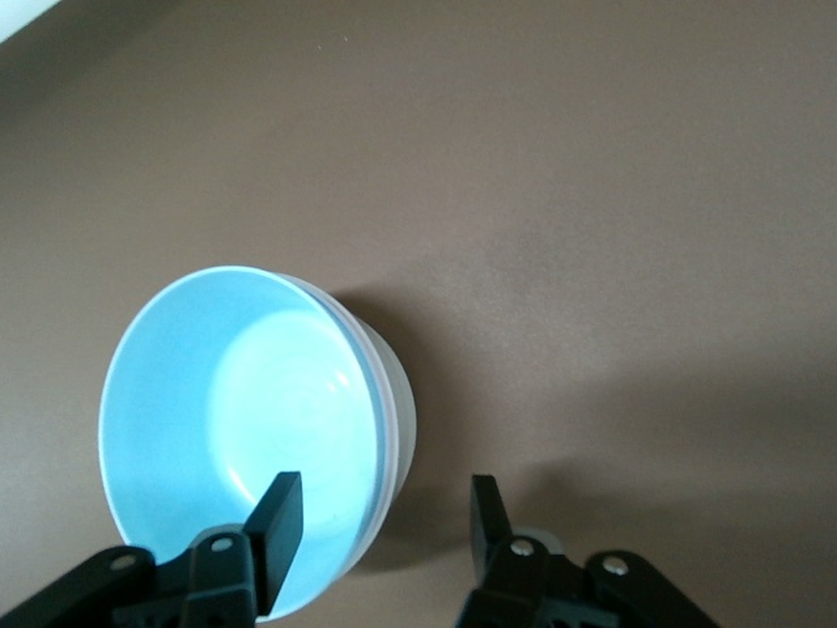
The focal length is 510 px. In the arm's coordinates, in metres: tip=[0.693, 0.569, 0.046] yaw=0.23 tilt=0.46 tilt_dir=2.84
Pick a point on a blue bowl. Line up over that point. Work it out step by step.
Blue bowl: at (245, 378)
Going straight down, the gripper lands at: (388, 500)
Offset right in the image ≈ -0.083 m
Offset up in the image ≈ 0.039 m
Image right, in the arm's axes = (cos(yaw), sin(yaw)) = (cos(0.23), sin(0.23)) = (0.974, 0.228)
Image up, in the arm's axes = (-sin(yaw), cos(yaw)) = (-0.228, 0.974)
Move = offset right * image right + offset up * image up = -0.083 * (0.974, 0.228) + 0.039 * (-0.228, 0.974) = (-0.090, 0.019) m
Target = tip + move = (0.693, 0.569) + (-0.090, 0.019) = (0.603, 0.588) m
Distance to move = sqrt((-0.090)^2 + 0.019^2) = 0.092 m
Already lined up (within 0.02 m)? 0.092 >= 0.02, so no
